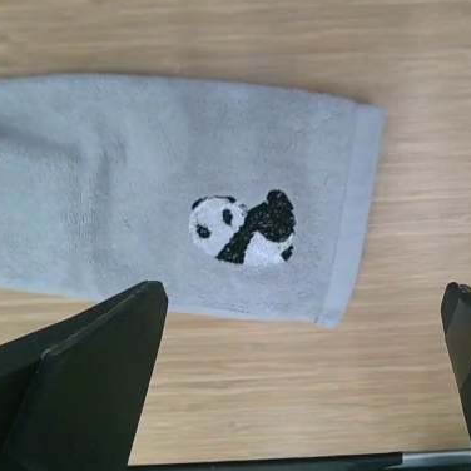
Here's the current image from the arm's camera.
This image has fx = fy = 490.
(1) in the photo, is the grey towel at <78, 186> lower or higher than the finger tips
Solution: higher
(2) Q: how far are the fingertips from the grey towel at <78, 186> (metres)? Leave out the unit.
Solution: 0.194
